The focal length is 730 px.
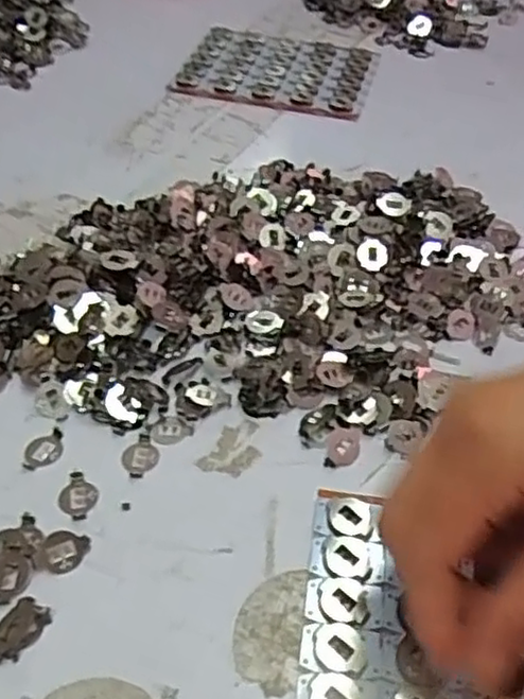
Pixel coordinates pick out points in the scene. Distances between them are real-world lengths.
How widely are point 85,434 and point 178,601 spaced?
3.71 inches

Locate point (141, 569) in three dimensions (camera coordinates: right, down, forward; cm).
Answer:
(-4.8, 8.8, 29.2)

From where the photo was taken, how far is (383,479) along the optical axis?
0.321m

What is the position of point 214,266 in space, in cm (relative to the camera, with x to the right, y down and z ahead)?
(-2.6, -4.5, 40.3)

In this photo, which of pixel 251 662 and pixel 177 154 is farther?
pixel 177 154

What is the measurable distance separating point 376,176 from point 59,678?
351mm

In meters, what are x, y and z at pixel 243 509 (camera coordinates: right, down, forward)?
(-0.008, 0.069, 0.311)

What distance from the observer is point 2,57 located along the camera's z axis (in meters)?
0.586

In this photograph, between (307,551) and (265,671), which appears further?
(307,551)

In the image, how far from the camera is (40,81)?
0.580 m

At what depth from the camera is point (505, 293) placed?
40.1 centimetres

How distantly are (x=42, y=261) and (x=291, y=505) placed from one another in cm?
19.3

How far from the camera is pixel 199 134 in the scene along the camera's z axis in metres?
0.529

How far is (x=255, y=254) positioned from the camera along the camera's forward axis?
0.416 meters

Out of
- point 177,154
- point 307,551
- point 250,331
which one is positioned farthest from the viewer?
point 177,154

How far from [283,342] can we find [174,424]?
72 millimetres

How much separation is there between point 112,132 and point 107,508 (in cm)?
31.3

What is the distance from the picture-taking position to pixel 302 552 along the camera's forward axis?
0.295 metres

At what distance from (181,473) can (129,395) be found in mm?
49

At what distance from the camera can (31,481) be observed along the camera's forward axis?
1.051ft

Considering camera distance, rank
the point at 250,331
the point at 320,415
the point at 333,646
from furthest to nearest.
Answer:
the point at 250,331 → the point at 320,415 → the point at 333,646

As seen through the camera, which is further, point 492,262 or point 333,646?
point 492,262

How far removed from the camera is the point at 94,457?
32.9 cm
